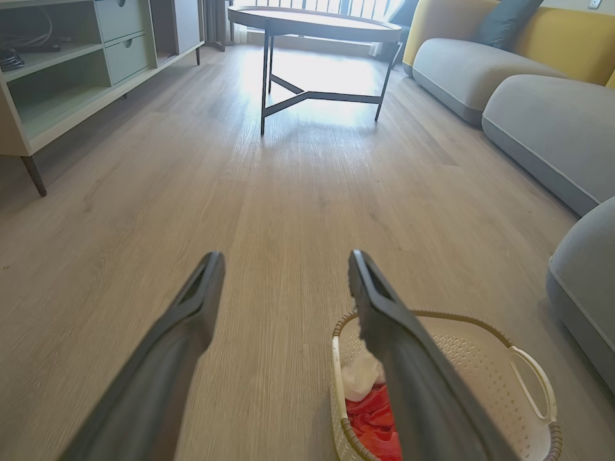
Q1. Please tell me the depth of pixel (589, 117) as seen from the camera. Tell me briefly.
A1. The camera is separated from pixel (589, 117) by 1073 millimetres.

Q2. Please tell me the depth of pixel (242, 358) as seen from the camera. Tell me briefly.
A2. The camera is separated from pixel (242, 358) by 603 millimetres.

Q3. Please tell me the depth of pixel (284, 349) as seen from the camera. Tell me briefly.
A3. The camera is separated from pixel (284, 349) by 629 millimetres.

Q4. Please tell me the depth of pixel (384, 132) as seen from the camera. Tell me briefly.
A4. The camera is separated from pixel (384, 132) by 1615 millimetres.

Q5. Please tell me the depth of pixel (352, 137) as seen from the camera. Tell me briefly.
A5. The camera is separated from pixel (352, 137) by 1529 millimetres.

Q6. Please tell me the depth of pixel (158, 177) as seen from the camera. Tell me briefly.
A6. The camera is separated from pixel (158, 177) by 1070 millimetres.

